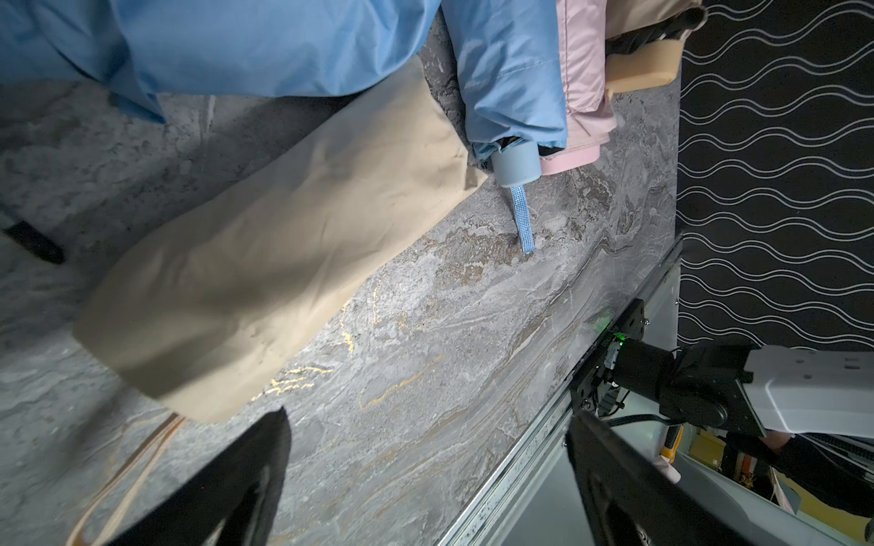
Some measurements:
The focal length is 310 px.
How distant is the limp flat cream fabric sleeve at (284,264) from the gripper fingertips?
From the fingertips, the distance to the limp flat cream fabric sleeve at (284,264) comes to 3.0 in.
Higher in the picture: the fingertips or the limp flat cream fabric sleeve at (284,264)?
The limp flat cream fabric sleeve at (284,264) is higher in the picture.
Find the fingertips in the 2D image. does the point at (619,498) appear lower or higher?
The point at (619,498) is lower in the 2D image.
